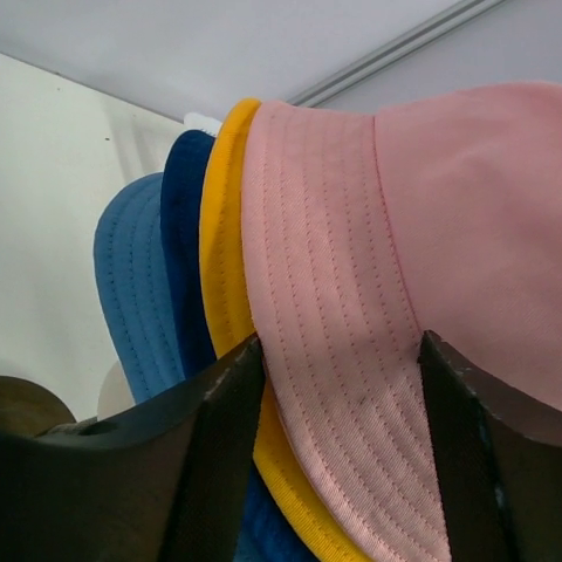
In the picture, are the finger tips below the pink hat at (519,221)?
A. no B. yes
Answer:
B. yes
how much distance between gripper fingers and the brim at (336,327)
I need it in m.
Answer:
0.007 metres
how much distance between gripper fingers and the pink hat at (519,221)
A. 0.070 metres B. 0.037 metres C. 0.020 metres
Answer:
A. 0.070 metres
